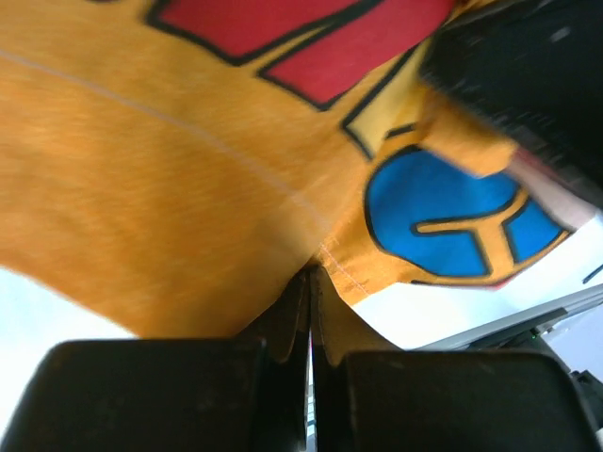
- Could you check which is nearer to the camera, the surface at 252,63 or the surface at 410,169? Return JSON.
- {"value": "surface at 252,63"}
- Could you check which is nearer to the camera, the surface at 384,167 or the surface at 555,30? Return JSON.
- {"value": "surface at 555,30"}
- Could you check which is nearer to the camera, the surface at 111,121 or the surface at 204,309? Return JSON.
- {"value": "surface at 111,121"}
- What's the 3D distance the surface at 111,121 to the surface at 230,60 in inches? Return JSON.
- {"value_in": 1.2}
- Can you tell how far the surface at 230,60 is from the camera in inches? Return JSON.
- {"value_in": 3.3}
